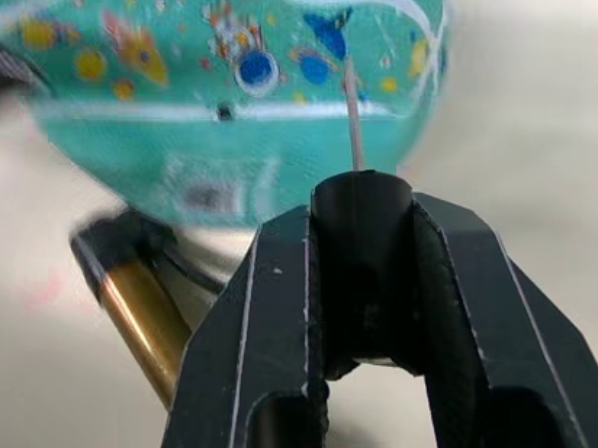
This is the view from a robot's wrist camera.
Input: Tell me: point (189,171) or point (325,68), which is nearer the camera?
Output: Point (325,68).
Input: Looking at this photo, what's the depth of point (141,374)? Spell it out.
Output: Eleven inches.
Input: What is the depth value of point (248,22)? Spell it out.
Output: Eight inches.
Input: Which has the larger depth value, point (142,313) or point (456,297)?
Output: Point (142,313).
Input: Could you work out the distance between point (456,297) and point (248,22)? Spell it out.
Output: Six inches.
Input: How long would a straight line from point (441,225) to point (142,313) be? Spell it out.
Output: Eight inches.
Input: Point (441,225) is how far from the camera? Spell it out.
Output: Three inches.
